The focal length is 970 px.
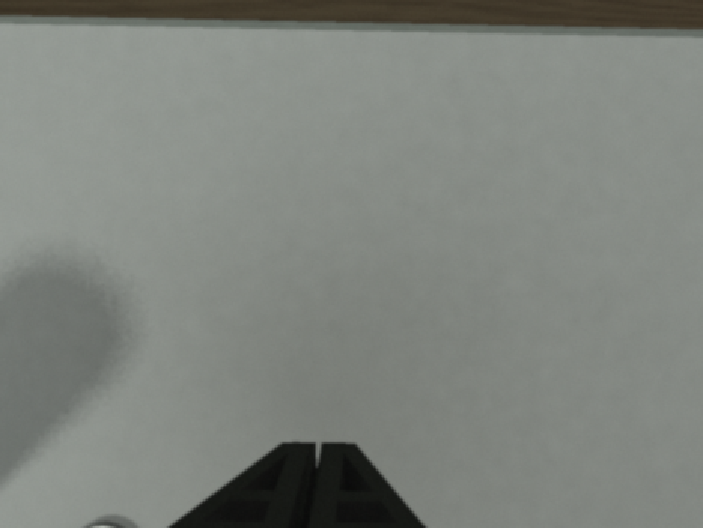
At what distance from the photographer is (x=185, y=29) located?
244 millimetres

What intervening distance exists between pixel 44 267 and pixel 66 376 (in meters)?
0.031

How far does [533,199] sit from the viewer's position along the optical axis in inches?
9.83

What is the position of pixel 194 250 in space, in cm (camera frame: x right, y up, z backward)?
(-4.1, 0.4, -25.6)

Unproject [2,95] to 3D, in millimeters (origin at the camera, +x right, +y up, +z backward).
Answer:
(-89, 43, -249)

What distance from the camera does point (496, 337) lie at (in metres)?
0.258

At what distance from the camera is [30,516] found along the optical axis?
0.897 feet

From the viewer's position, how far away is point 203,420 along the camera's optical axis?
0.266 m

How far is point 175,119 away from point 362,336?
0.245ft

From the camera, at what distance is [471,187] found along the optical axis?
250 mm

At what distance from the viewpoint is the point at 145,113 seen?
249 mm

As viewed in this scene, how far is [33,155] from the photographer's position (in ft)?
0.826

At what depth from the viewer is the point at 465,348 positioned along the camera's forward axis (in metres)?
0.259

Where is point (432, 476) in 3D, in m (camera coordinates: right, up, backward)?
(0.023, -0.059, -0.267)
